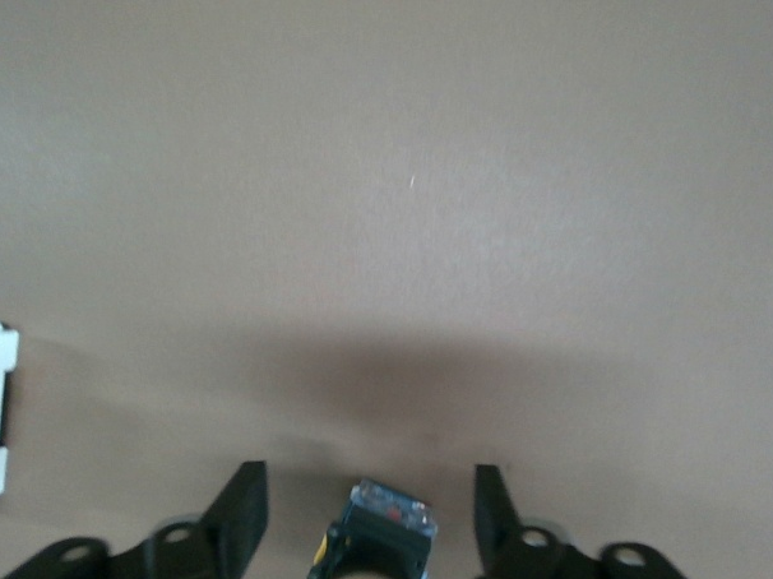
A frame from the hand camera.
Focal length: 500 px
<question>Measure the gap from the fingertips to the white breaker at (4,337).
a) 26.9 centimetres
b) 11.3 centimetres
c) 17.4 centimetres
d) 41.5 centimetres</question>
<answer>c) 17.4 centimetres</answer>
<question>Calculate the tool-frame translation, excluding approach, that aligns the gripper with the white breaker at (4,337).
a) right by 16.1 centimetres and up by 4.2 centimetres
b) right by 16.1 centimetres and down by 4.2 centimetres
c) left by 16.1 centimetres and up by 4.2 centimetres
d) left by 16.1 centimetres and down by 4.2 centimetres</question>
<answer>c) left by 16.1 centimetres and up by 4.2 centimetres</answer>
